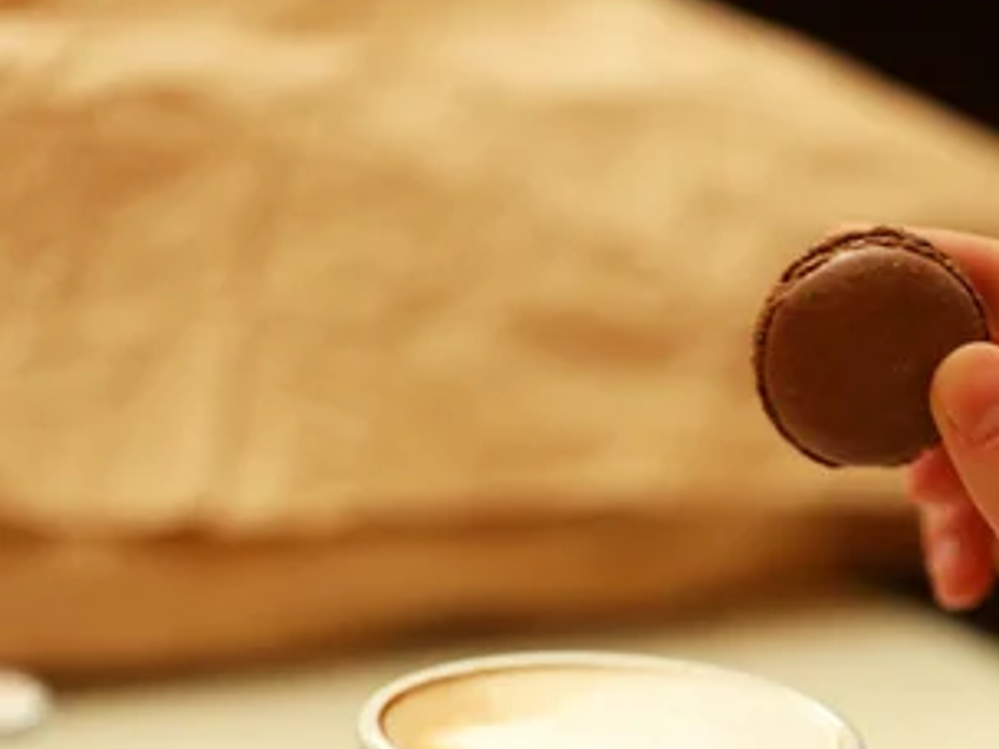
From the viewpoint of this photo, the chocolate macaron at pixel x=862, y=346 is 68.6 centimetres away.
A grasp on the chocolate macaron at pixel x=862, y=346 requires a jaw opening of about 4.5 centimetres.
